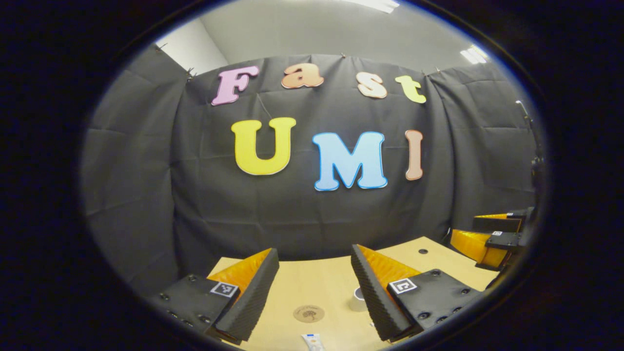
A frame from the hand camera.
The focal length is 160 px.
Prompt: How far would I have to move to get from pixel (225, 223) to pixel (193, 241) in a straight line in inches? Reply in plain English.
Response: Roughly 12.4 in.

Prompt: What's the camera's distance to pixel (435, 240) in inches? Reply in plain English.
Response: It's 34.5 in away.

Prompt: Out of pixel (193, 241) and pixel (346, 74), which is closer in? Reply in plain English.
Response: Going with pixel (193, 241).

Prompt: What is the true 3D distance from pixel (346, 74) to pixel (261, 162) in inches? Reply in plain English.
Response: I get 35.8 in.

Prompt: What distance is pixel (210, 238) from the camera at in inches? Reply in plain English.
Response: Depth: 27.9 in.

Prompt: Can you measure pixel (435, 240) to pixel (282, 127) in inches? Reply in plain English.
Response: My estimate is 59.3 in.

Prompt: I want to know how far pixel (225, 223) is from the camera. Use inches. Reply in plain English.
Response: 28.9 in from the camera.

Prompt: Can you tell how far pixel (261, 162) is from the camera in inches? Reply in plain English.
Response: Close to 30.4 in.

